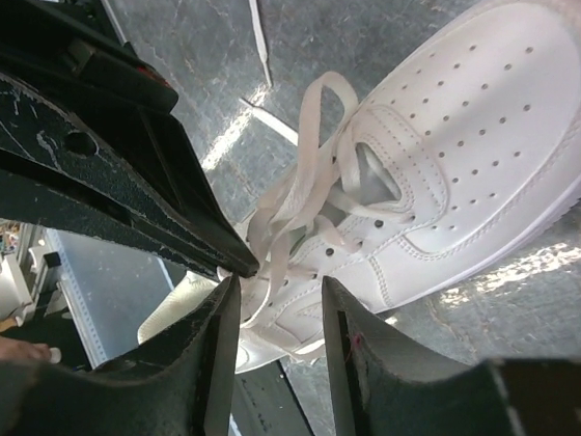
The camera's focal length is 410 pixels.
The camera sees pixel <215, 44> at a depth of 33 centimetres.
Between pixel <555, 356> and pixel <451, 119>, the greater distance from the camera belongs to pixel <555, 356>.
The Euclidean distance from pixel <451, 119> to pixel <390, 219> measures 4 centimetres.
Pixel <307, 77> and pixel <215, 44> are 10 centimetres apart.
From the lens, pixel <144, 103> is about 17 centimetres away.
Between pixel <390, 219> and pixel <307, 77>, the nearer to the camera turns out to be pixel <390, 219>.
